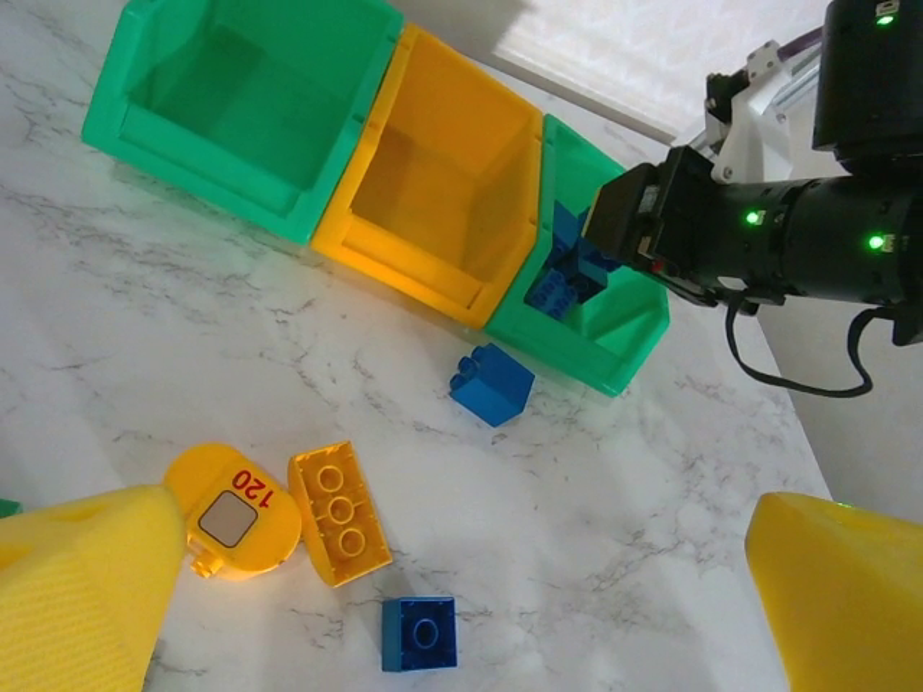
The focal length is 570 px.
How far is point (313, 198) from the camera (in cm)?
31.0
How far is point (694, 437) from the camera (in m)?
0.49
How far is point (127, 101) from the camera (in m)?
0.28
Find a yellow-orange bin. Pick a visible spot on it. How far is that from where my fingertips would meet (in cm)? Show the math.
Where the fingertips would meet: pixel (465, 519), depth ~ 9.5 cm
Yellow-orange bin: pixel (382, 267), depth ~ 33.7 cm
Ahead = object depth - fingertip depth = 33.7 - 9.5 = 24.2 cm
Right of the fingertips ~ -4.7 cm
Down from the fingertips ~ -7.5 cm
Straight-line distance = sqrt(ahead**2 + right**2 + down**2) = sqrt(24.2**2 + (-4.7)**2 + (-7.5)**2) = 25.8 cm
